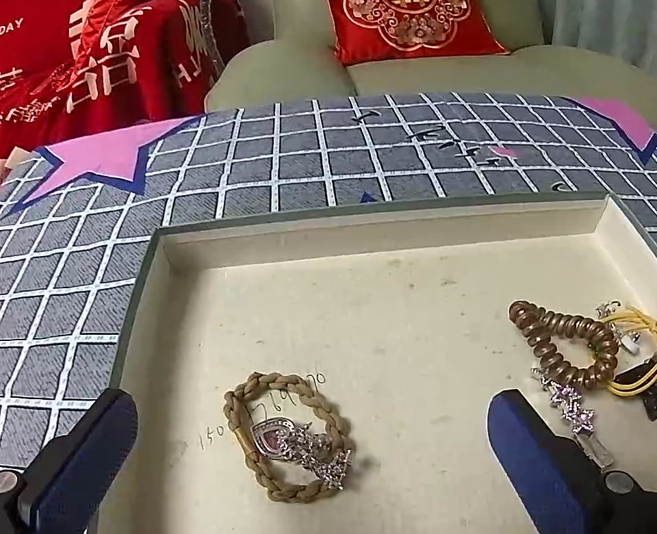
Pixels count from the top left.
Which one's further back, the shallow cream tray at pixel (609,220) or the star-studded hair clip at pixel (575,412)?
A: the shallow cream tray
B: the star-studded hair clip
A: the shallow cream tray
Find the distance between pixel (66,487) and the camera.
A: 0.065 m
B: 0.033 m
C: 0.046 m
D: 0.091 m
A: 0.065 m
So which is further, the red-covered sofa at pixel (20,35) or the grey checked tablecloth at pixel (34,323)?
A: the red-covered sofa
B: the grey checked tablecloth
A: the red-covered sofa
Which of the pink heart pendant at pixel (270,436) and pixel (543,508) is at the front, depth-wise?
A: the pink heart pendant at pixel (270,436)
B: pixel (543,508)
B: pixel (543,508)
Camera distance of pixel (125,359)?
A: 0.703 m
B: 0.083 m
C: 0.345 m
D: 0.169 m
D: 0.169 m
